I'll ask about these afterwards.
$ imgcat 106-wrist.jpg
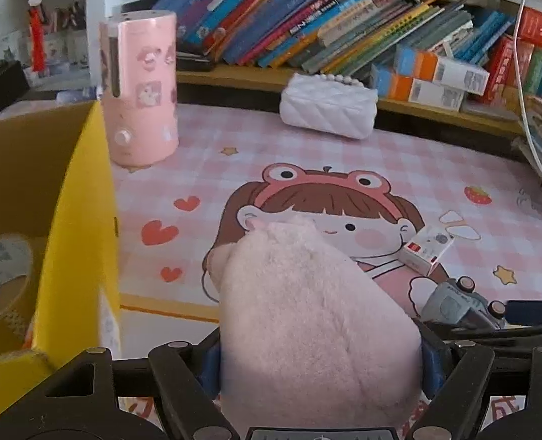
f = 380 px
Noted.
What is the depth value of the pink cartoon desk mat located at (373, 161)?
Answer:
44.1 cm
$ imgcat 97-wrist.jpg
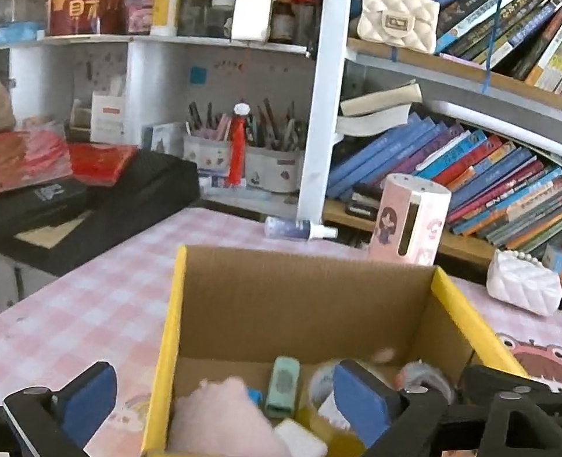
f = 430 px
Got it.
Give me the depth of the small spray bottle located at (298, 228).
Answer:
67.6 cm
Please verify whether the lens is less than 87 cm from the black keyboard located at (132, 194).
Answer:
yep
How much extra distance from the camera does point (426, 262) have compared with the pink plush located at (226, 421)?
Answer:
26.5 cm
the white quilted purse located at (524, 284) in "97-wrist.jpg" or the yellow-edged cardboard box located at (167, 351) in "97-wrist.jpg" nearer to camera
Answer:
the yellow-edged cardboard box
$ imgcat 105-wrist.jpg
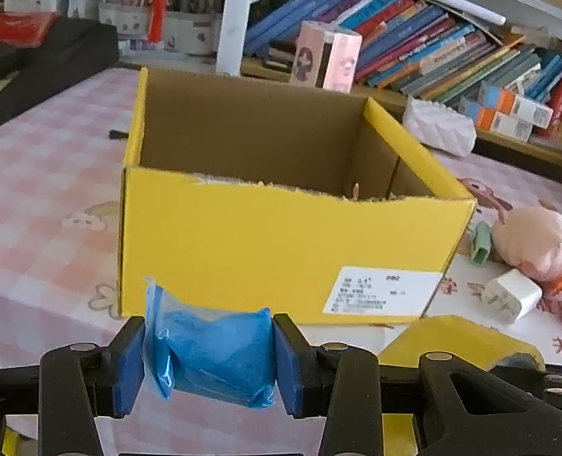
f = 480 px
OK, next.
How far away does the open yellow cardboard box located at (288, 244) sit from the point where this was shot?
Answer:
30.1 cm
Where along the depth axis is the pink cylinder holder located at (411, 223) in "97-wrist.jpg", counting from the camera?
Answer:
46.7 cm
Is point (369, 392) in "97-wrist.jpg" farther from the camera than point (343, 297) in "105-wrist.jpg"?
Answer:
nope
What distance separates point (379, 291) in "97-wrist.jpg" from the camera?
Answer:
37.9 cm
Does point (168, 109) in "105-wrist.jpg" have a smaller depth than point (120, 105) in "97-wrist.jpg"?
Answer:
yep
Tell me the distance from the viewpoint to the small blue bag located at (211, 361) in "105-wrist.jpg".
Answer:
12.9 cm
